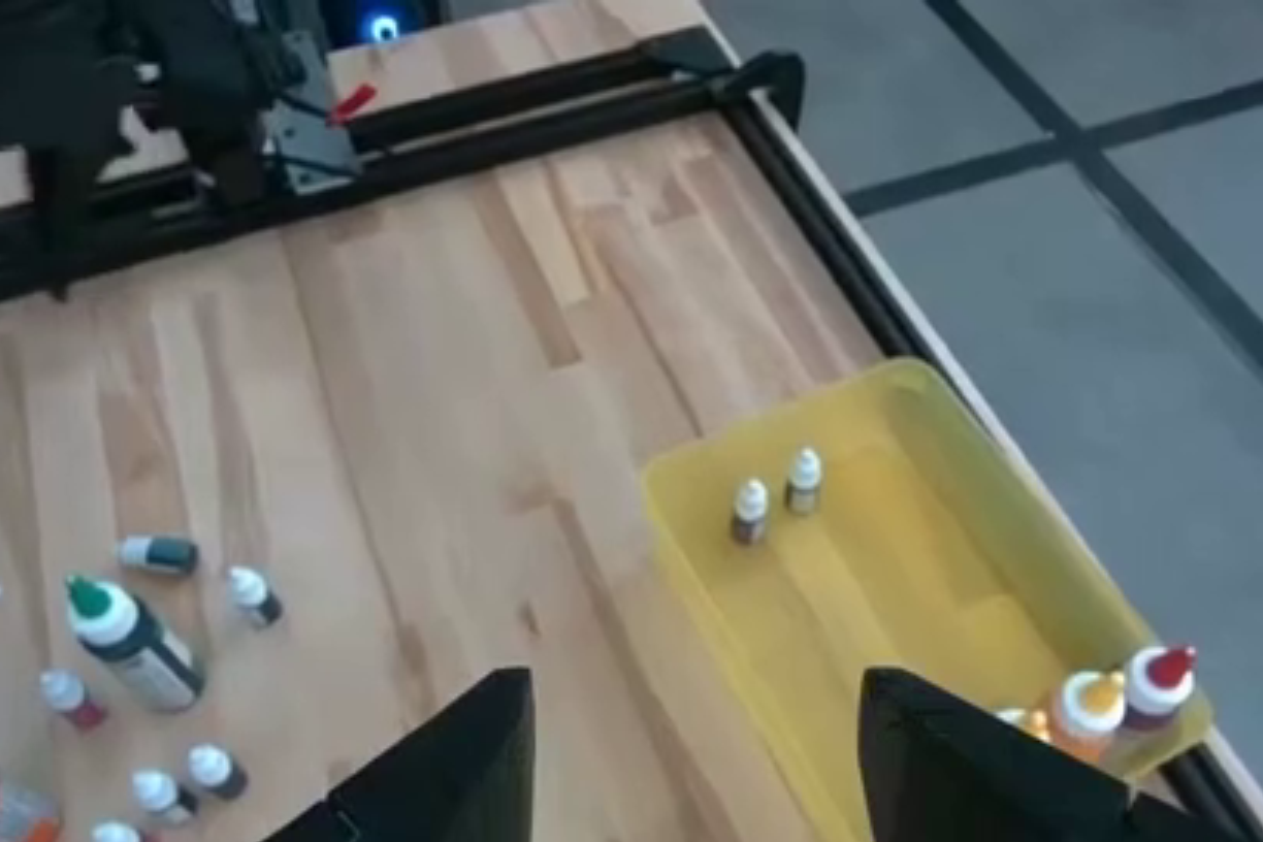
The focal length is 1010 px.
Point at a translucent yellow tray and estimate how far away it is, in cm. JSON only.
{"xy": [933, 577], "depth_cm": 57.9}
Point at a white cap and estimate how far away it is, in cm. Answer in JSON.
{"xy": [116, 840], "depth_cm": 47.2}
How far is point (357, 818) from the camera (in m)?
0.07
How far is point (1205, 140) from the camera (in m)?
2.05
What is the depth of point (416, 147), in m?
0.76
